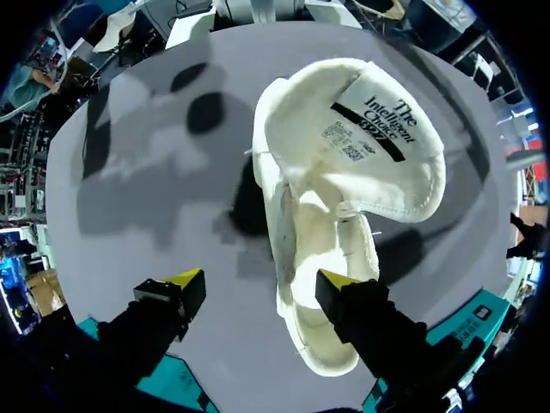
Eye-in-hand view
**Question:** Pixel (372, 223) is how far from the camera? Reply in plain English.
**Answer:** Pixel (372, 223) has a depth from the camera of 20.1 cm.

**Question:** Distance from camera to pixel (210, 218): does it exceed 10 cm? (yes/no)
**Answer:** yes

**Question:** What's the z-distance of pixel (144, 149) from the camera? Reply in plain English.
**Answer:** Along the camera's viewing axis, pixel (144, 149) is 21.8 cm out.

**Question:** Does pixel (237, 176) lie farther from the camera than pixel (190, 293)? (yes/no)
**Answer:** yes

